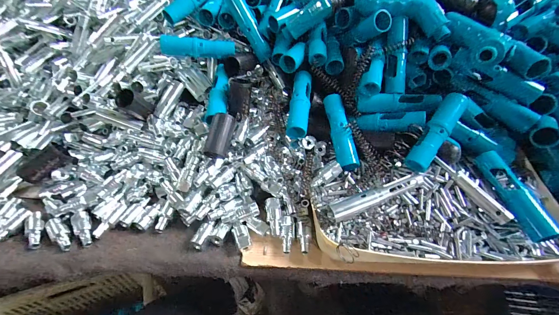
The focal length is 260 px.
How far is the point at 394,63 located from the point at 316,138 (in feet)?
0.576

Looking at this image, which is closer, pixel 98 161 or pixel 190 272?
pixel 190 272

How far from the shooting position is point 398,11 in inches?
16.64

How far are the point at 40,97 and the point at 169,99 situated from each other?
9.99 inches

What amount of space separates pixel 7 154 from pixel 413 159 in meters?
0.642

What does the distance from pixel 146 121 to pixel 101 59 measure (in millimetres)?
178

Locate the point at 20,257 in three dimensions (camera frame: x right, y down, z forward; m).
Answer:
(-0.354, 0.137, 0.361)

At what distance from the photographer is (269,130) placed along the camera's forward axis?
415 millimetres

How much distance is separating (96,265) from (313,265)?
290 millimetres

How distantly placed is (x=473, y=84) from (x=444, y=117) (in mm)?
97

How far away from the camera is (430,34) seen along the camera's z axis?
0.418 metres

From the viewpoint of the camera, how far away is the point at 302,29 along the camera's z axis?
462mm

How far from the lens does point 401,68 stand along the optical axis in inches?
16.86

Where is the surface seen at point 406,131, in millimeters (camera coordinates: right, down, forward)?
(188, -39, 390)

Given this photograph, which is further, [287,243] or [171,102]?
[171,102]

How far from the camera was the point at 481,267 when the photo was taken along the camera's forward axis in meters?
0.366

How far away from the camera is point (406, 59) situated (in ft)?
1.424

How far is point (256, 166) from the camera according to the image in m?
0.392

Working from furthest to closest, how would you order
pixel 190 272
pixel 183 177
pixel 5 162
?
1. pixel 5 162
2. pixel 183 177
3. pixel 190 272

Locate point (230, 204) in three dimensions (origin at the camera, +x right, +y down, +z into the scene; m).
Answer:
(-0.072, 0.068, 0.387)

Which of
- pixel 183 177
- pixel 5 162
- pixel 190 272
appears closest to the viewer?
pixel 190 272

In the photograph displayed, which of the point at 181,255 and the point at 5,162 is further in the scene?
the point at 5,162

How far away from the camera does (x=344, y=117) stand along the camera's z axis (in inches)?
16.38
